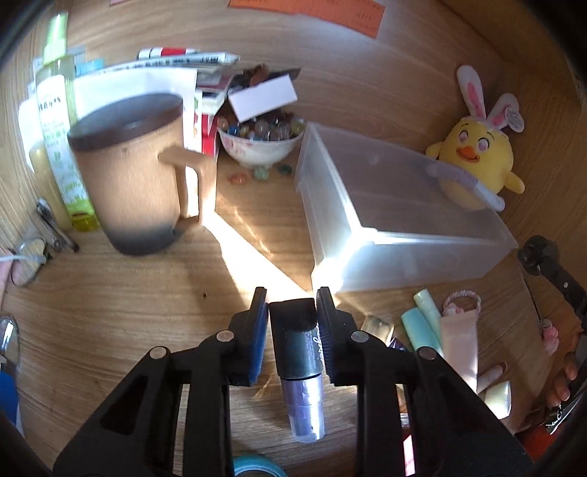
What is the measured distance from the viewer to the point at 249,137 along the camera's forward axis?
22.6 centimetres

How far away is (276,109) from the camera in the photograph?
0.25 meters

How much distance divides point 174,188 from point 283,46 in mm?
243

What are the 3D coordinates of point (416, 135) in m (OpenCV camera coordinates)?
(0.237, -0.197, 0.356)

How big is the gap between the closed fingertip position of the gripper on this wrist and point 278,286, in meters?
0.04

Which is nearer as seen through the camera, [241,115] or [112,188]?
[112,188]

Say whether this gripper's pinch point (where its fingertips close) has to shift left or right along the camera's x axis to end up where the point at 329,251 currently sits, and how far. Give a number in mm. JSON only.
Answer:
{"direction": "right", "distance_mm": 26}

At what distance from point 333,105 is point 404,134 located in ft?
0.51

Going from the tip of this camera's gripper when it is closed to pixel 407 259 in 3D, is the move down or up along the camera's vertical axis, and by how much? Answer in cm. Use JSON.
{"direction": "up", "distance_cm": 1.9}

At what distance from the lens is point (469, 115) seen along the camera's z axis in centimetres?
31.5

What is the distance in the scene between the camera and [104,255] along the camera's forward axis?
0.492ft

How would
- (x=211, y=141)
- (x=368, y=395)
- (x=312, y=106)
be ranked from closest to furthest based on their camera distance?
(x=368, y=395)
(x=211, y=141)
(x=312, y=106)

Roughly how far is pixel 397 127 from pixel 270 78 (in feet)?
0.83

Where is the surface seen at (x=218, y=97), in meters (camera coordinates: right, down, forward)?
(-0.074, -0.139, 0.182)

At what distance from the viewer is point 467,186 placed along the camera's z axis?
0.27m

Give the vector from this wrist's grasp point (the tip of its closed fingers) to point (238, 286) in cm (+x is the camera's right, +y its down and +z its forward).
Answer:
(-4.2, 0.2, 3.7)

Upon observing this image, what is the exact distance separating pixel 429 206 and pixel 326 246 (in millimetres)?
250

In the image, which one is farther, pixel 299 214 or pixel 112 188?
pixel 299 214

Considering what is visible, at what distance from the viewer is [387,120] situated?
1.076ft

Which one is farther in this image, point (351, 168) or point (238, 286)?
point (351, 168)

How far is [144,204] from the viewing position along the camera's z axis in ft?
0.41

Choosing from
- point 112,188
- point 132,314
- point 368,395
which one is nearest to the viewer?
point 368,395

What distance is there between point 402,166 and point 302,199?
145 mm

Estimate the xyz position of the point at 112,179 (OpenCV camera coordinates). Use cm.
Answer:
(-11.0, -3.5, 10.0)

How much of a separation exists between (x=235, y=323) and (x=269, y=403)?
0.235 ft

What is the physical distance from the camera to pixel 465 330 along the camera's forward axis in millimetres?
139

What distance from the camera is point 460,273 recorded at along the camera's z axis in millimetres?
201
